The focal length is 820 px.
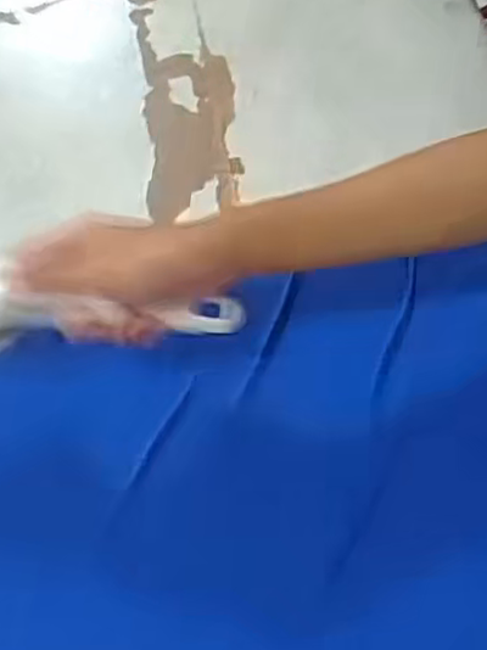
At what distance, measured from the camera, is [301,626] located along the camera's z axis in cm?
47.2

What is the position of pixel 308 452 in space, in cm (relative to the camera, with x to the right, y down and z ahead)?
(4.1, 7.6, 50.4)

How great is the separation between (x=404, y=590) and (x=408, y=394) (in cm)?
11.1

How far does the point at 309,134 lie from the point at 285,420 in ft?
0.69

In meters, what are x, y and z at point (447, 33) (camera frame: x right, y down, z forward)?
(0.154, -0.221, 0.585)

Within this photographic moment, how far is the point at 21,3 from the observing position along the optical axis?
653mm

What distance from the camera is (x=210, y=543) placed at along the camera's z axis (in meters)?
0.49

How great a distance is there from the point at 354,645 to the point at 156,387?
0.18m

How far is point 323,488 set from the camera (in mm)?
497

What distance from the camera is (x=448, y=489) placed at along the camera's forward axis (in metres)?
0.49

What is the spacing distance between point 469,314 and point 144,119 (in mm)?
277

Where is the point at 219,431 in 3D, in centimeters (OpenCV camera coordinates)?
(-1.2, 6.2, 50.7)

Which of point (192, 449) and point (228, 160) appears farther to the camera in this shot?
point (228, 160)

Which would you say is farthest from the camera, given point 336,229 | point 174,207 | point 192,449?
point 174,207

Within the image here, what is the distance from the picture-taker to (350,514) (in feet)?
1.61

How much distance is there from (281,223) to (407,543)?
0.20 m

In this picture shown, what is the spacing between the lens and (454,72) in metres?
0.58

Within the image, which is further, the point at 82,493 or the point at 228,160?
the point at 228,160

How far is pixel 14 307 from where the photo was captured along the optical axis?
45.7cm

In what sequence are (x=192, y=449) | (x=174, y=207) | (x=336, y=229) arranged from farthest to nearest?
(x=174, y=207)
(x=192, y=449)
(x=336, y=229)

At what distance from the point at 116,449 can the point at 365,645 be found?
18.1 centimetres

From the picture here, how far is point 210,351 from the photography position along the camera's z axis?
512 mm
